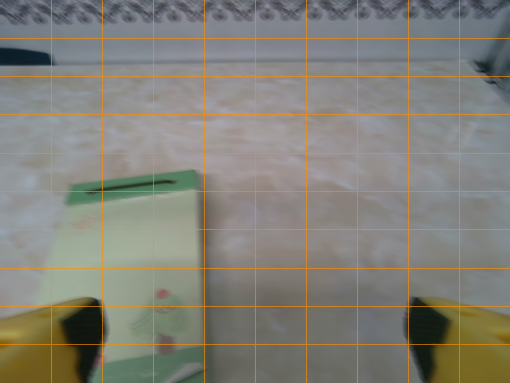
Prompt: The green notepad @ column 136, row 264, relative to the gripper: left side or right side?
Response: left

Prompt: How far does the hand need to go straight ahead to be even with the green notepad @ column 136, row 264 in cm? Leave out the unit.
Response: 8

